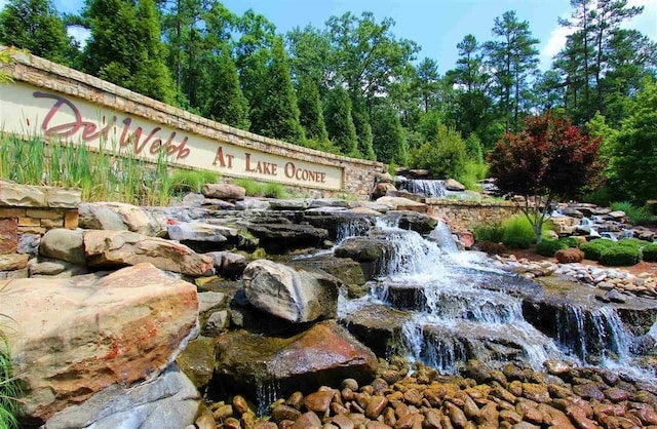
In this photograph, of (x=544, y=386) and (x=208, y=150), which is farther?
(x=208, y=150)

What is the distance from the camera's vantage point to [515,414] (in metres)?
2.29

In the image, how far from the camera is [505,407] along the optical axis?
236cm

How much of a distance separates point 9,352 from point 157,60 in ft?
29.6

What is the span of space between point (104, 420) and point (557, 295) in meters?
4.62

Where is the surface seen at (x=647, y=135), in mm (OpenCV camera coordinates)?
(9837, -2424, 10258)

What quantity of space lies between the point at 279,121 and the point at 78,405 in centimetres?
1069

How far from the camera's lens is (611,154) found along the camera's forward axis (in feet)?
39.3

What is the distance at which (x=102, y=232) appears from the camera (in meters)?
2.65

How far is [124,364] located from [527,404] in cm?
267

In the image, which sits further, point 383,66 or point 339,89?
point 383,66

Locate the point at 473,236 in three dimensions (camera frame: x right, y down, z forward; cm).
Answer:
(351, 53, 803)

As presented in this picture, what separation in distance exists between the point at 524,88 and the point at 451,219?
27.4m

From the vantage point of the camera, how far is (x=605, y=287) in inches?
180

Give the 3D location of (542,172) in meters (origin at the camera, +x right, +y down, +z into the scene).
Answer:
(4.16, -0.81, 6.46)

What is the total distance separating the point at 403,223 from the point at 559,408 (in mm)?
3827

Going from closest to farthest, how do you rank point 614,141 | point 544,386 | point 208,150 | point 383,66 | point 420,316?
point 544,386 → point 420,316 → point 208,150 → point 614,141 → point 383,66

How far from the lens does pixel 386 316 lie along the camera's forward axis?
129 inches

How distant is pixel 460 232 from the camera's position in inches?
304

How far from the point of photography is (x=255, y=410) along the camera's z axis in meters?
2.23

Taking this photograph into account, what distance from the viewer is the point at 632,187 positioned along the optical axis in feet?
35.8

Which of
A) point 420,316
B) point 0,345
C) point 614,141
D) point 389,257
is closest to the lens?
point 0,345

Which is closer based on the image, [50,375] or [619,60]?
[50,375]
